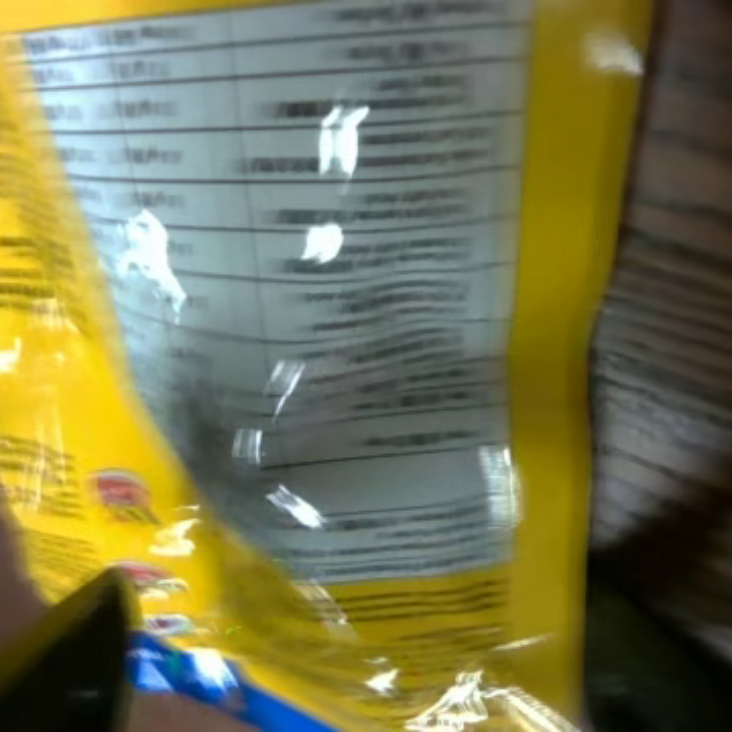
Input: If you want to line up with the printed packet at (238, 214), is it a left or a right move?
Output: left
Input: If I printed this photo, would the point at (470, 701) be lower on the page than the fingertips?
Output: yes
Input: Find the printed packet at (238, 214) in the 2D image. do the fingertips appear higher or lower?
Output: lower
